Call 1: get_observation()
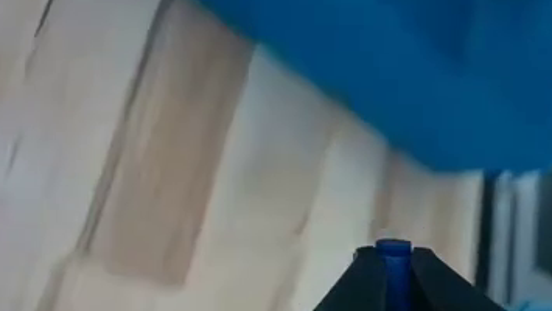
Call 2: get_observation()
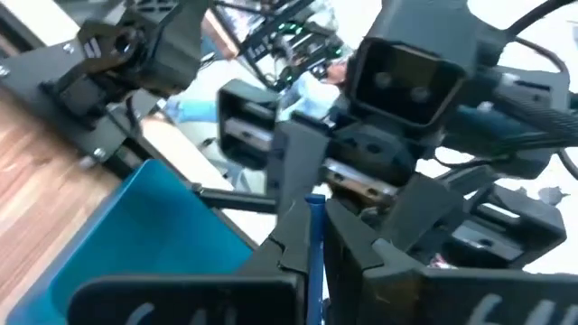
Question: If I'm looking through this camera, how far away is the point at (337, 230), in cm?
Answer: about 8.0 cm

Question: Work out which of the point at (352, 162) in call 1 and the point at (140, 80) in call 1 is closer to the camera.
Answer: the point at (140, 80) in call 1

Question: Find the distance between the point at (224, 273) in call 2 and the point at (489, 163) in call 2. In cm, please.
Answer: about 35.9 cm

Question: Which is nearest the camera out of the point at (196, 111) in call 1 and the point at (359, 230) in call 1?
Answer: the point at (196, 111) in call 1

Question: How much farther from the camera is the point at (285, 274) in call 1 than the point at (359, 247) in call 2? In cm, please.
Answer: 14.4 cm

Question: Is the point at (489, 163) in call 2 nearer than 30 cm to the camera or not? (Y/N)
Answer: Y

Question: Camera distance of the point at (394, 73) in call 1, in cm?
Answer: about 21.5 cm

